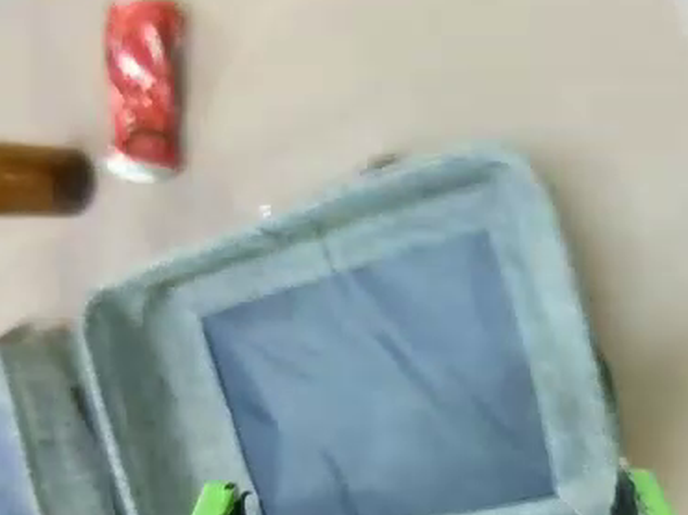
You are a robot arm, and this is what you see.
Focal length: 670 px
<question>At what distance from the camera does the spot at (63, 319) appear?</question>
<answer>approx. 517 mm</answer>
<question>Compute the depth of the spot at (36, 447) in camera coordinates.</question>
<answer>approx. 412 mm</answer>
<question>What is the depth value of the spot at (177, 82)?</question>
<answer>approx. 465 mm</answer>
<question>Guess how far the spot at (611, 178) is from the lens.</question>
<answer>approx. 349 mm</answer>
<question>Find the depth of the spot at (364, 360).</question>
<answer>approx. 403 mm</answer>
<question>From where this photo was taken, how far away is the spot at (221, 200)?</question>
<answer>approx. 451 mm</answer>
